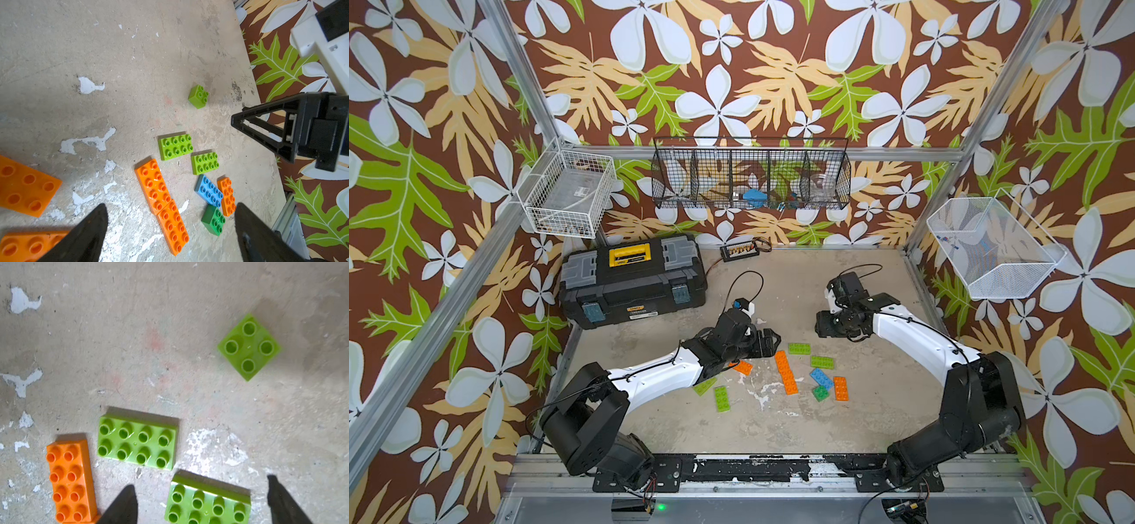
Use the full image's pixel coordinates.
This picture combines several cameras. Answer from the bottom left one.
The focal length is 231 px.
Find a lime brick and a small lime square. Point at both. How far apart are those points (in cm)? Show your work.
Lime brick: pixel (208, 511), depth ≈ 17.9 cm
Small lime square: pixel (249, 346), depth ≈ 15.5 cm
Difference across the image ≈ 12.0 cm
Depth difference = 17.9 - 15.5 = 2.4 cm
Total distance = sqrt(difference across the image^2 + depth difference^2) = sqrt(12.0^2 + 2.4^2) = 12.2 cm
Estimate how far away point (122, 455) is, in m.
0.184
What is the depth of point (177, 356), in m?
0.183
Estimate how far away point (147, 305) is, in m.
0.183
